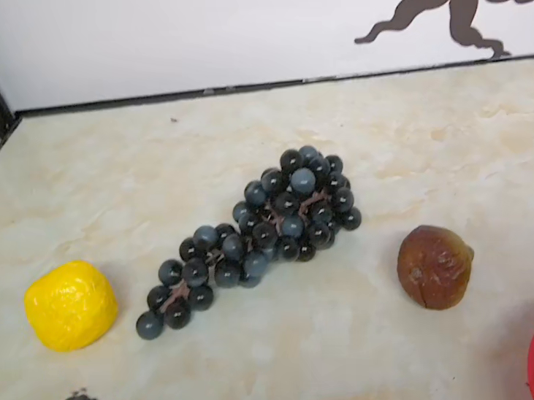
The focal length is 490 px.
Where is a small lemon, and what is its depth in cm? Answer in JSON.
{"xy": [71, 306], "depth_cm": 31.5}
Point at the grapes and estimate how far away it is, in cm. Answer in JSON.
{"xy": [266, 228], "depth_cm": 34.9}
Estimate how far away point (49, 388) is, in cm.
31.8
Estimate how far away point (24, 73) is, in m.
0.58
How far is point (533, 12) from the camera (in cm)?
59.7
